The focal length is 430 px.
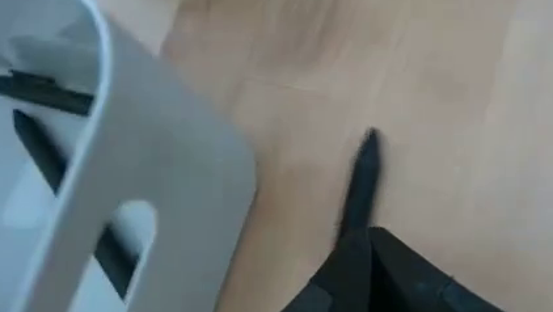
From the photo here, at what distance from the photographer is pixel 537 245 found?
0.114 meters

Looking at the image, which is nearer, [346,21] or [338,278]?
[338,278]

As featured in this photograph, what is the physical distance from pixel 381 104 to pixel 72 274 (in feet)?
0.345

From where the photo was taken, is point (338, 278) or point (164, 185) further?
point (164, 185)

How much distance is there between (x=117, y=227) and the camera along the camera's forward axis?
17.9cm

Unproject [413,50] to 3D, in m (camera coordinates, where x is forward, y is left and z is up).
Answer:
(0.147, -0.049, 0.037)

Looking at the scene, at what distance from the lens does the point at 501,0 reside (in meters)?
0.138

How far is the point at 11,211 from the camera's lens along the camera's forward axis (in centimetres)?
20.6

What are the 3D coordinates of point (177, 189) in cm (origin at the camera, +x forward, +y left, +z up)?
(11.4, 2.5, -0.9)

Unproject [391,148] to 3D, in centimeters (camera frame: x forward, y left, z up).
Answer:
(14.1, -3.9, 0.2)

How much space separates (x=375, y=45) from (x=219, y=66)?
6.6cm

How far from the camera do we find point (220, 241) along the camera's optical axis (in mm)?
142

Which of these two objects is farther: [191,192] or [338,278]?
[191,192]

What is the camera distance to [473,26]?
140 millimetres

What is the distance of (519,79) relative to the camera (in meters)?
0.128

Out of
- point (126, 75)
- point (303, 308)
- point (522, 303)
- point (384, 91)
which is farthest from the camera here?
point (384, 91)

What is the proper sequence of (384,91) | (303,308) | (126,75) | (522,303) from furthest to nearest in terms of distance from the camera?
(384,91) > (522,303) > (126,75) > (303,308)

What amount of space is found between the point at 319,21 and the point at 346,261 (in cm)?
11.2

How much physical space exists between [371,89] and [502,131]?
0.153ft

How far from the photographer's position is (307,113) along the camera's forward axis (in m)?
0.158

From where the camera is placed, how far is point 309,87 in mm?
161

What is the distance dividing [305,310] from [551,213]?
9.1 centimetres

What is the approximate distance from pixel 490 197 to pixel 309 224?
0.197 feet
